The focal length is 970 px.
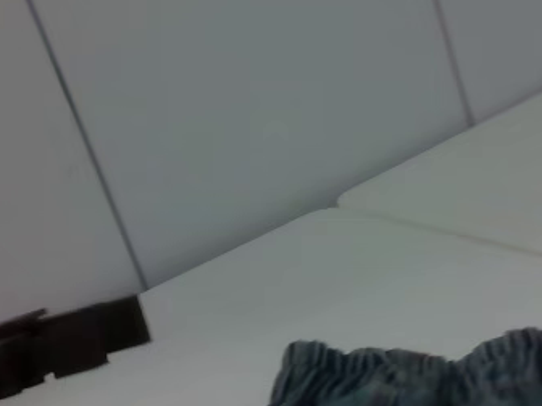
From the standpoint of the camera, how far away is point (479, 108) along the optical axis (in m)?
1.03

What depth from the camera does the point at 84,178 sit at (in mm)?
854

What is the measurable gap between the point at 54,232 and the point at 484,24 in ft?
1.60

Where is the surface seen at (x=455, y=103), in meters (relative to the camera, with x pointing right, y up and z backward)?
(0.192, 0.103, -1.012)

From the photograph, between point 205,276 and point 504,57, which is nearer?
point 205,276

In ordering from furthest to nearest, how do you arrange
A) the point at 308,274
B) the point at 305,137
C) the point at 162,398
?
the point at 305,137, the point at 308,274, the point at 162,398

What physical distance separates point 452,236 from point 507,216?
0.150ft

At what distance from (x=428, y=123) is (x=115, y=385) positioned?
1.481 ft

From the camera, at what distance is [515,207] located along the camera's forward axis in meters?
0.79

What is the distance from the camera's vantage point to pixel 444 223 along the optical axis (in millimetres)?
808

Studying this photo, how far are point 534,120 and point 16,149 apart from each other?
0.51 metres

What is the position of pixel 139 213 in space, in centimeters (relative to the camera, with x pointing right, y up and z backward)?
(-11.9, -0.9, -88.2)

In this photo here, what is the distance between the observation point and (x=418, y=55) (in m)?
0.98

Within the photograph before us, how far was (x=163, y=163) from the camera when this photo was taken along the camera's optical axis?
0.88 meters

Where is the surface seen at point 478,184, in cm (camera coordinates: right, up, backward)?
(18.3, 1.7, -86.4)

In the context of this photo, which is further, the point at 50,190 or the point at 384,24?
the point at 384,24

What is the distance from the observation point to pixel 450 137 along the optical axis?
1019mm

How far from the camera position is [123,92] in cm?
85.4

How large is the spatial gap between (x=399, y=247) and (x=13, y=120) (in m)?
0.34

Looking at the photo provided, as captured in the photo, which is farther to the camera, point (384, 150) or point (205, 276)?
point (384, 150)

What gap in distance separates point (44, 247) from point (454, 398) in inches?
18.89

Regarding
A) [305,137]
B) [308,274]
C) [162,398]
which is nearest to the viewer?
[162,398]

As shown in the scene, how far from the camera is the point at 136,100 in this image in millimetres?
861
